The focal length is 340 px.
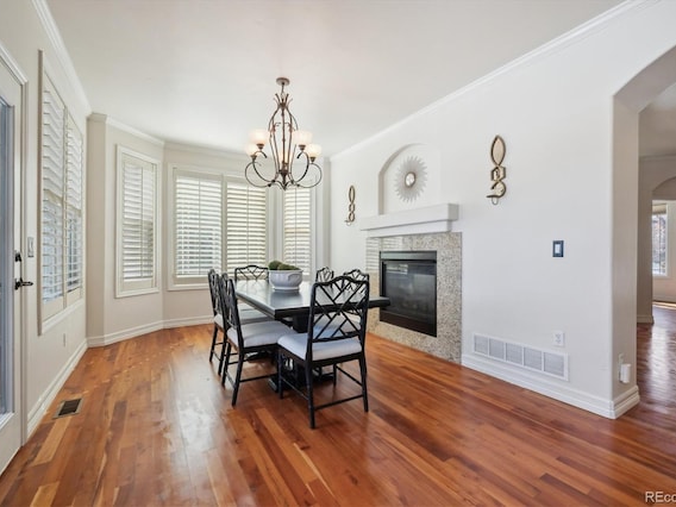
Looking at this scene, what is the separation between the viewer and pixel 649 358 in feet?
12.0

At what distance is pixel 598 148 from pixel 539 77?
791 mm

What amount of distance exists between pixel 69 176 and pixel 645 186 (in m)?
8.09

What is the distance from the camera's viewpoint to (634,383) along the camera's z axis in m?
2.55

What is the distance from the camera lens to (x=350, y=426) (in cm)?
224

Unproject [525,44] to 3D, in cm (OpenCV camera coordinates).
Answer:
(145, -162, 265)

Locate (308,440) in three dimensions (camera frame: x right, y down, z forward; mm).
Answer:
(-174, 1125, 2070)

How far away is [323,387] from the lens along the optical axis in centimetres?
291

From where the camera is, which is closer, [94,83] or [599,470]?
[599,470]

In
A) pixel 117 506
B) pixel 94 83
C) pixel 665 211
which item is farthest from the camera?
pixel 665 211

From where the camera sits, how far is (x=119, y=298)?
14.4ft

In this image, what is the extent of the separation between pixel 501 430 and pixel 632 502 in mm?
698

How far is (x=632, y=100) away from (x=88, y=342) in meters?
5.69

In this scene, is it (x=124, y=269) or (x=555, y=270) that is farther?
(x=124, y=269)

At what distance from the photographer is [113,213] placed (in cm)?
433

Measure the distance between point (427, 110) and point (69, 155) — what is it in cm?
368

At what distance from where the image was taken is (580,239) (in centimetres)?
250

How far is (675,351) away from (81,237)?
6.86 metres

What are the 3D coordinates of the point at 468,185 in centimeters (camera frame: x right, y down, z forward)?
(128, -67, 338)

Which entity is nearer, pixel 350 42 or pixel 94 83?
pixel 350 42

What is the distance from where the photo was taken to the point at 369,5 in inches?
88.7

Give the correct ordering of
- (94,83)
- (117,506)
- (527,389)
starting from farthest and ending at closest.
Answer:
(94,83) → (527,389) → (117,506)

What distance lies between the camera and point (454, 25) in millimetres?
2441
